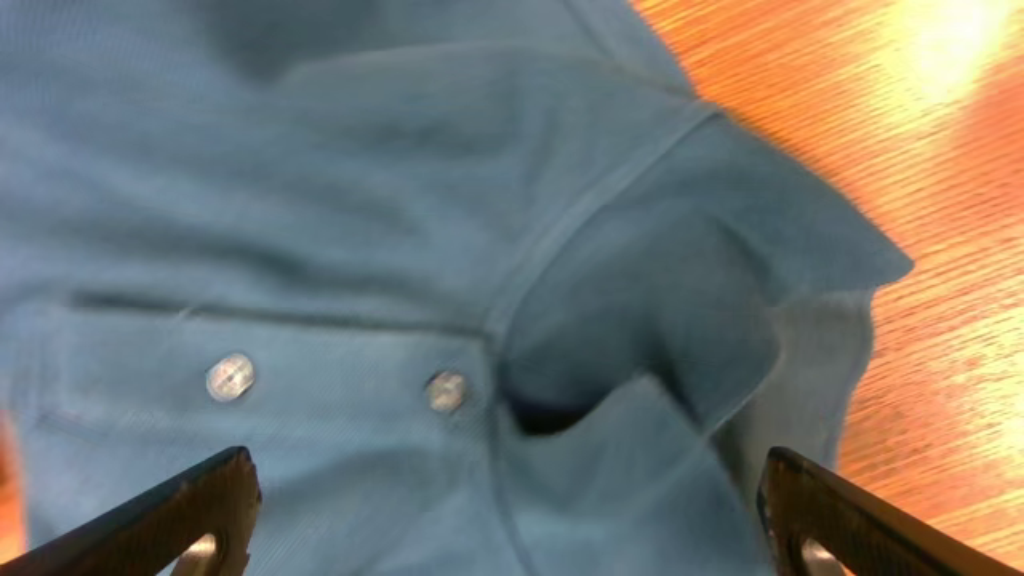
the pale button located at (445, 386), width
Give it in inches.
~0.6 in.
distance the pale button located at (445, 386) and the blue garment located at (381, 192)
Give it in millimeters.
~77 mm.
